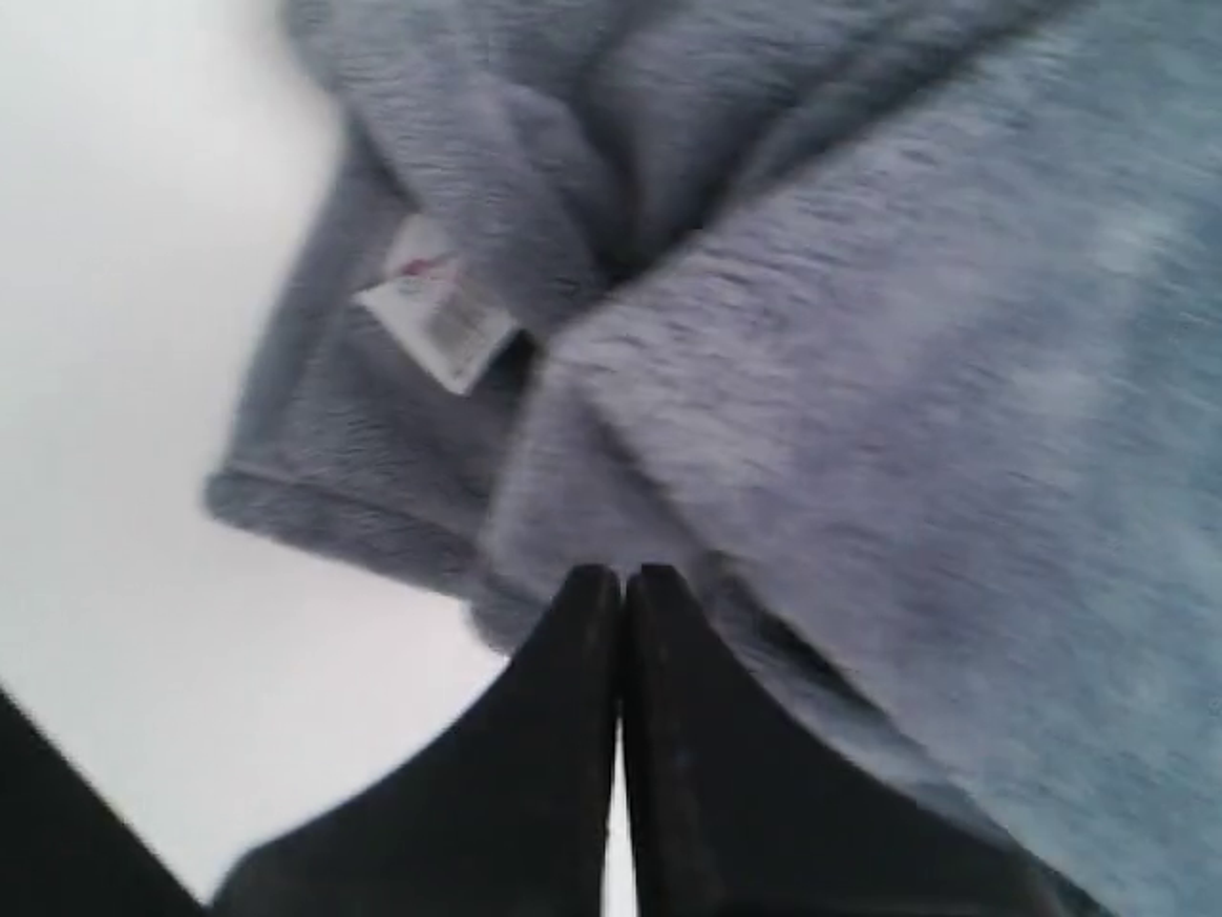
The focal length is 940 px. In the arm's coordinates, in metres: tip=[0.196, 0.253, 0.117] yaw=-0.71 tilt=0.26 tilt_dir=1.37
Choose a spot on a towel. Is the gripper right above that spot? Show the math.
Towel: pixel (860, 323)
Where the gripper would land: (668, 490)
Error right in the image ≈ 0.028 m
Error up in the image ≈ 0.046 m
Image right, in the arm's axes = (cos(yaw), sin(yaw)) = (cos(-0.71), sin(-0.71)) = (0.758, -0.652)
Image up, in the arm's axes = (-sin(yaw), cos(yaw)) = (0.652, 0.758)
Move = error right · image right + error up · image up = 0.028 · (0.758, -0.652) + 0.046 · (0.652, 0.758) = (0.051, 0.017) m
Goal = tip + move = (0.196, 0.253) + (0.051, 0.017) = (0.247, 0.270) m
Distance to move = √(0.051² + 0.017²) = 0.054 m
Lined up (within 0.02 m)? 0.054 ≥ 0.02, so no
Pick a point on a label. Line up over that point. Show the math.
Label: pixel (438, 316)
Where the gripper would land: (668, 490)
Error right in the image ≈ -0.057 m
Error up in the image ≈ 0.043 m
Image right, in the arm's axes = (cos(yaw), sin(yaw)) = (cos(-0.71), sin(-0.71)) = (0.758, -0.652)
Image up, in the arm's axes = (-sin(yaw), cos(yaw)) = (0.652, 0.758)
Move = error right · image right + error up · image up = -0.057 · (0.758, -0.652) + 0.043 · (0.652, 0.758) = (-0.015, 0.070) m
Goal = tip + move = (0.196, 0.253) + (-0.015, 0.070) = (0.181, 0.323) m
Distance to move = √((-0.015)² + 0.070²) = 0.072 m
Lined up to begin with (within 0.02 m)? 0.072 ≥ 0.02, so no
